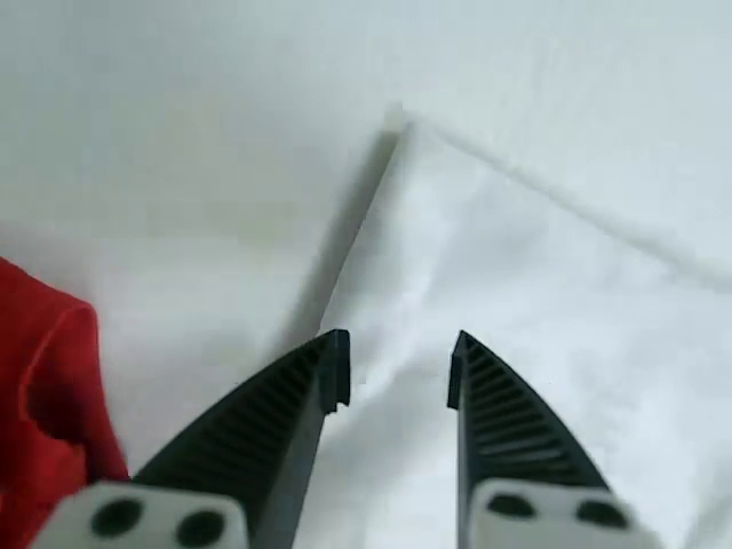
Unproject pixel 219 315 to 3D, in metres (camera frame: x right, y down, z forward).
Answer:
(-0.046, 0.012, 0.150)

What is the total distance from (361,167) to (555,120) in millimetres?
60

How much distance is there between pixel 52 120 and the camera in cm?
13.4

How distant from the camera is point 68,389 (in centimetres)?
13.7

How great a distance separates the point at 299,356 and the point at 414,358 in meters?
0.043

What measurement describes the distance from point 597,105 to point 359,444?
0.400 feet

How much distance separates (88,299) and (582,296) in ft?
0.473

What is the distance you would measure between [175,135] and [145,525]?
0.335 feet

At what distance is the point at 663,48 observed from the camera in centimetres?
15.6

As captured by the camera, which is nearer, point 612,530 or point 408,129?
point 612,530

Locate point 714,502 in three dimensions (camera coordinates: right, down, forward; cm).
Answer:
(11.1, 7.5, 17.0)

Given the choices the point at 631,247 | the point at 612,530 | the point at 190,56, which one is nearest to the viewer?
the point at 612,530

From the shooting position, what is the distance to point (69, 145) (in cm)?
13.6

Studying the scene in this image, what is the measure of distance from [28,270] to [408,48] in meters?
0.121

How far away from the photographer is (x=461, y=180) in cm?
15.1

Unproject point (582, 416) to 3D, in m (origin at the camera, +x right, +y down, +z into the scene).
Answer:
(0.064, 0.044, 0.161)

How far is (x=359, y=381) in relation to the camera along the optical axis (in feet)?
0.486

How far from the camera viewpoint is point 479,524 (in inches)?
2.83

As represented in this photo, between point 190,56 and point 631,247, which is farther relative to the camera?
point 631,247

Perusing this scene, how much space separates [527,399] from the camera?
10.4 centimetres

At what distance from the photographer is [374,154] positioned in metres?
0.148

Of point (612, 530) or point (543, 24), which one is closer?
point (612, 530)

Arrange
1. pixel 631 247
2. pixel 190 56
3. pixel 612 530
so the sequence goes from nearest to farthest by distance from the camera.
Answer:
pixel 612 530 < pixel 190 56 < pixel 631 247
